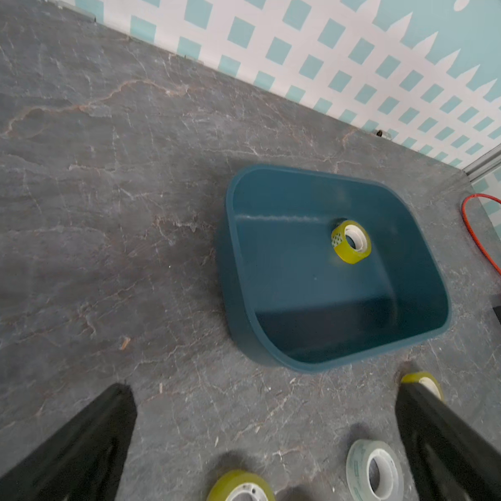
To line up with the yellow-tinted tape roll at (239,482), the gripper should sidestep left.
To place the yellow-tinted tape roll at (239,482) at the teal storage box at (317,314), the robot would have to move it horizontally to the right in the image.
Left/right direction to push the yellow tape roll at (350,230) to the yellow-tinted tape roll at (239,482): left.
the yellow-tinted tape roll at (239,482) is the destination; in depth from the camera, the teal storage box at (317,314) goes closer
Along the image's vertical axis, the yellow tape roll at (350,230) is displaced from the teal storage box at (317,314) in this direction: up.
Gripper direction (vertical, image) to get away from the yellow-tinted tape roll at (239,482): up.
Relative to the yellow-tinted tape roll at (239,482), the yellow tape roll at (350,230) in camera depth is farther.
